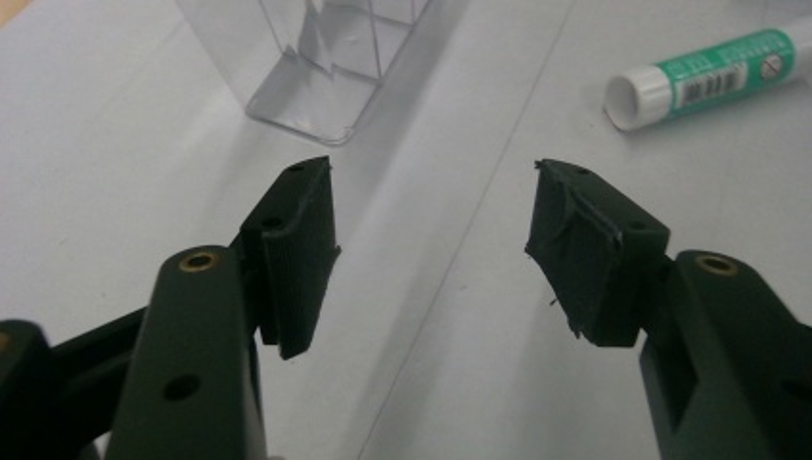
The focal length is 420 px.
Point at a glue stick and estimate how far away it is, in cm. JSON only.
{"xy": [663, 91], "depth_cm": 17.2}
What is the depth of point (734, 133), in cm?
18.8
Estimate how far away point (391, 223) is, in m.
0.179
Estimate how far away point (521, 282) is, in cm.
16.5
